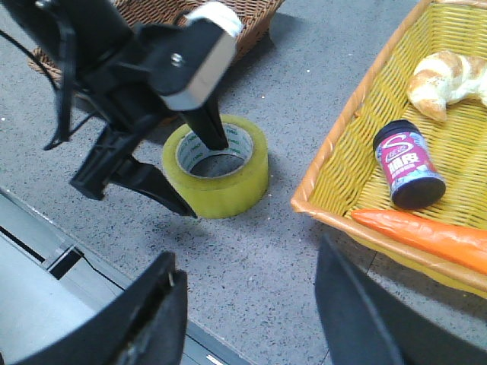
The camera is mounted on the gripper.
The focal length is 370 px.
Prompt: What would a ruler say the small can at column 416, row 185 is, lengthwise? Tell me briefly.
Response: My estimate is 87 mm.

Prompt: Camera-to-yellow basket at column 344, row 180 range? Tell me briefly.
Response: Looks like 361 mm.

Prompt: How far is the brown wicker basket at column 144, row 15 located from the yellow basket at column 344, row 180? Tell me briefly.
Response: It's about 461 mm.

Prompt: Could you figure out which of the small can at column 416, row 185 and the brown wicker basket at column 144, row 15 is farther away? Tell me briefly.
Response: My answer is the brown wicker basket.

